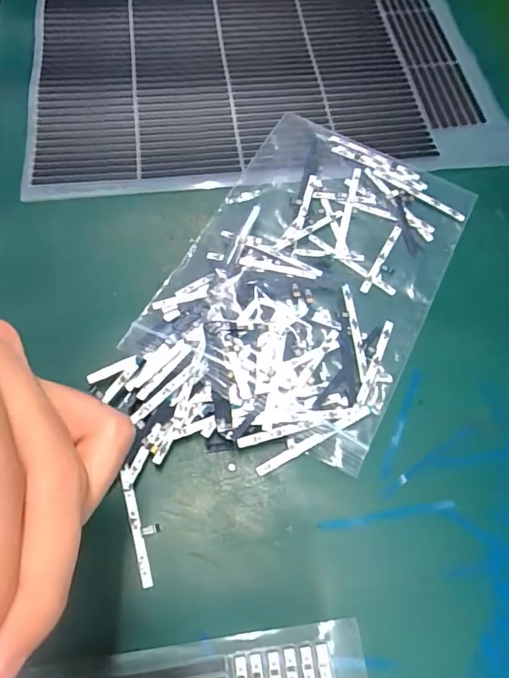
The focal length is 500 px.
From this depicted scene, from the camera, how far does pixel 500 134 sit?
32.4 cm

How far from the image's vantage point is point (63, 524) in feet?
0.41

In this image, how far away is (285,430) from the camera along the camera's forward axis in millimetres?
230

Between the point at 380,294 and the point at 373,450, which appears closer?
the point at 373,450

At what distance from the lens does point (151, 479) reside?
0.23 m

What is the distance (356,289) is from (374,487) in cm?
10.6

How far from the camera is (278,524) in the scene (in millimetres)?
219

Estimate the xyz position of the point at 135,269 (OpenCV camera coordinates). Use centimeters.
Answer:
(-6.5, -3.8, 27.3)

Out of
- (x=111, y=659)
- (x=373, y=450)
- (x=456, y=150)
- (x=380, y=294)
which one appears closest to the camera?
(x=111, y=659)

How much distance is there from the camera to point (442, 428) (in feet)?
0.79

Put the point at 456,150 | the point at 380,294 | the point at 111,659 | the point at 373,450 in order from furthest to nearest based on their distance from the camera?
1. the point at 456,150
2. the point at 380,294
3. the point at 373,450
4. the point at 111,659

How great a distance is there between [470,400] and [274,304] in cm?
11.0

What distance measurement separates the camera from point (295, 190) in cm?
29.9

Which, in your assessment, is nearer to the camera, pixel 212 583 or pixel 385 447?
pixel 212 583

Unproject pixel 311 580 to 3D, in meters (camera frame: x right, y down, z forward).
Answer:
(0.024, 0.102, 0.210)

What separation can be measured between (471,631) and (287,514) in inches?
3.39

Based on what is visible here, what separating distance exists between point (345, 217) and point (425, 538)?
0.18 meters

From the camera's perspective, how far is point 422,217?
0.30 meters

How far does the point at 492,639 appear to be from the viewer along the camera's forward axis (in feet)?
0.66

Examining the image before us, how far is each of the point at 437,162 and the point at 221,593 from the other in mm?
276

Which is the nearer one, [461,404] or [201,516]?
[201,516]

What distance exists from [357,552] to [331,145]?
0.24 metres

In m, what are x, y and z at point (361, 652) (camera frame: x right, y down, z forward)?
(0.043, 0.125, 0.199)
